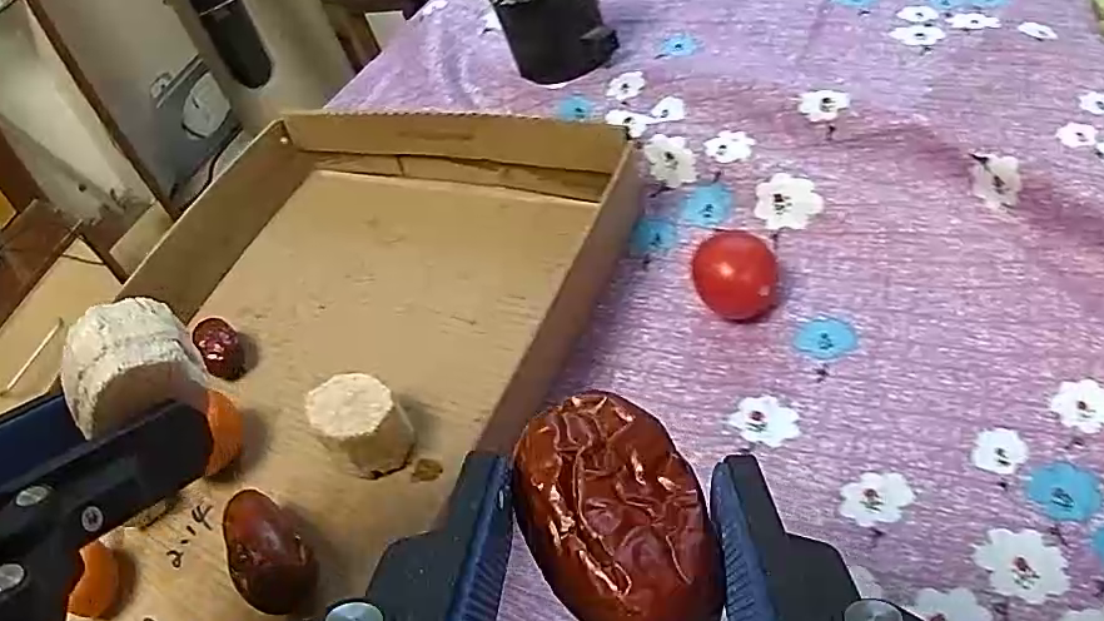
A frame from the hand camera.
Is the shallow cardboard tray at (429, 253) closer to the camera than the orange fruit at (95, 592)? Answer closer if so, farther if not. farther
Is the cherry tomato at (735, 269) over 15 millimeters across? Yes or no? Yes.
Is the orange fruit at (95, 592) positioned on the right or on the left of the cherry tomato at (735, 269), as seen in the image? left
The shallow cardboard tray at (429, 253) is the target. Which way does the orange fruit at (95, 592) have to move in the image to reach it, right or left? right
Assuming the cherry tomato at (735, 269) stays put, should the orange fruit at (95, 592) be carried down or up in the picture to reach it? up
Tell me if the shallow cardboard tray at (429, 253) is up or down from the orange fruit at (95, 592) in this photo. up
